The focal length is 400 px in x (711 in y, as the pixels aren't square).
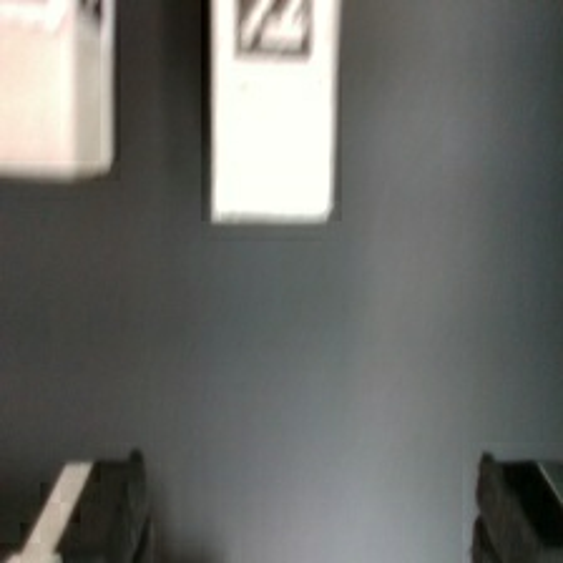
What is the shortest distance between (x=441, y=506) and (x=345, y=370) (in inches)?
2.00

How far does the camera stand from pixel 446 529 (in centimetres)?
15.5

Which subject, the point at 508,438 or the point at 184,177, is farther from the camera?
the point at 508,438

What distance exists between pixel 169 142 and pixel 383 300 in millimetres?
78

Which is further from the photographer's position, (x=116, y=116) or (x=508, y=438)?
(x=508, y=438)

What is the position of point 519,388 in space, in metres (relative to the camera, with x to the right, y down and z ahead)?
(0.089, 0.024, 0.153)

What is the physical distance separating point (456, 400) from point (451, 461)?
14 mm

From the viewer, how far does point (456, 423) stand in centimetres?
15.1

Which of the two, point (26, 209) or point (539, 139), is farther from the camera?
point (539, 139)

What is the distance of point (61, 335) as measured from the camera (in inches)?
4.96

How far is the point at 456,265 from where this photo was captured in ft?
0.469

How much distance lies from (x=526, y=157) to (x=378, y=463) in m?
0.081

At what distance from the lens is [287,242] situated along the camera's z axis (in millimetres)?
133

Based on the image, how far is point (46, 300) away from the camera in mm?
124

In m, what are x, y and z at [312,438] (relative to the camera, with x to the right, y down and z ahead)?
(0.010, 0.033, 0.143)

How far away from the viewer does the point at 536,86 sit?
5.45 inches

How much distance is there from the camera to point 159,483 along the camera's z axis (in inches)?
5.35

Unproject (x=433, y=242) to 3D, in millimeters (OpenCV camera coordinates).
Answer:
(52, -7, 141)

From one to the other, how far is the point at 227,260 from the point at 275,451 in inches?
1.68

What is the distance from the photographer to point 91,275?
12.5 cm

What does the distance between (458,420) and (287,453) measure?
0.214ft
